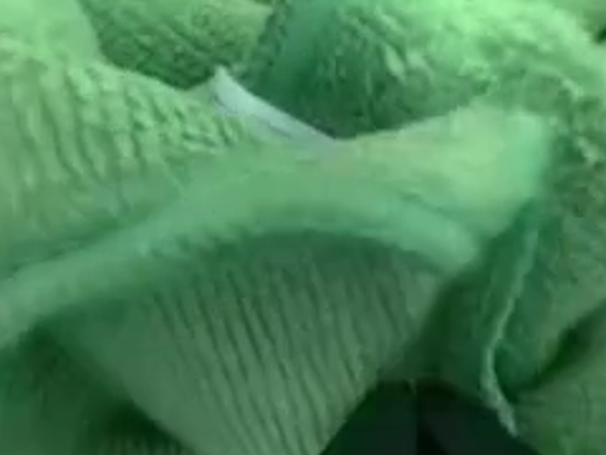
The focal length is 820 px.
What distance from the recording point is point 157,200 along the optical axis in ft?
0.275

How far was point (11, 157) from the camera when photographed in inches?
3.26

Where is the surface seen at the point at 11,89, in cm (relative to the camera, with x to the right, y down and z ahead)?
(-2.9, -1.3, 8.3)

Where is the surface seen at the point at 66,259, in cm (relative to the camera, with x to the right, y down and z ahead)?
(-2.4, 0.3, 8.5)

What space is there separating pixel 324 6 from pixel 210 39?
1.7 cm

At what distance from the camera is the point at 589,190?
0.089 m

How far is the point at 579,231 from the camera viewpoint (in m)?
0.090

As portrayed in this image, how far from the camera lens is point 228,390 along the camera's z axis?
9.5 centimetres

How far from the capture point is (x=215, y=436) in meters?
0.097

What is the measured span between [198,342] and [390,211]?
1.09 inches

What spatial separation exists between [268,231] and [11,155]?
0.027m

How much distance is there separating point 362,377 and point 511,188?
0.091ft

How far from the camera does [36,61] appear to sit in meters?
0.083

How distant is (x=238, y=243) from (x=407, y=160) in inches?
0.77

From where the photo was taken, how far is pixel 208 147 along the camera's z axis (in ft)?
0.276

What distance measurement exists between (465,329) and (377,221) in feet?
0.068

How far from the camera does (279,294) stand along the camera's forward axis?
0.297 feet

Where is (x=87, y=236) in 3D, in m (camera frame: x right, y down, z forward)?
(-0.022, 0.001, 0.085)
